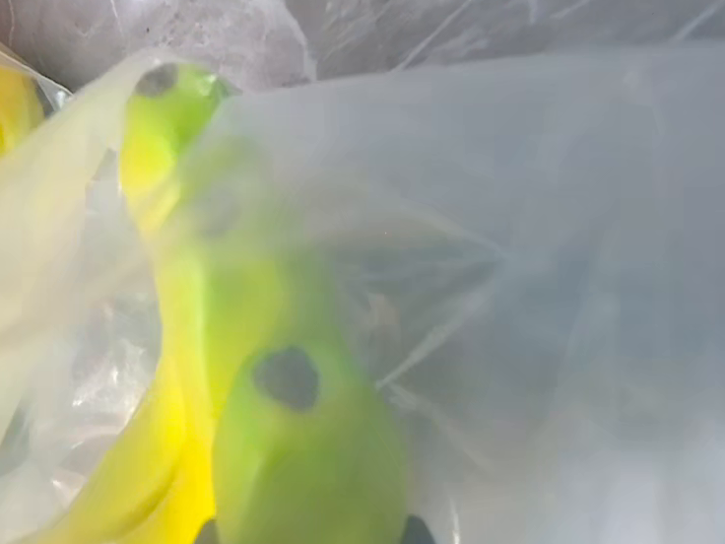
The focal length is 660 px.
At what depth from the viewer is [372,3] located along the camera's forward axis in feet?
0.56

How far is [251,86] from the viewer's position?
20.2cm

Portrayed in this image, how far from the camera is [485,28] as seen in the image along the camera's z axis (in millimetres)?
152

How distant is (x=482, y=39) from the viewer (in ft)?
0.50

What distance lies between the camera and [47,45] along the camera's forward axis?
10.90 inches

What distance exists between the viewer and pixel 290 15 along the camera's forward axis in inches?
7.37

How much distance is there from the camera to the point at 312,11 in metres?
0.18

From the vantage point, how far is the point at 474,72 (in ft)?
0.51

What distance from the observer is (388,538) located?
8.5 centimetres
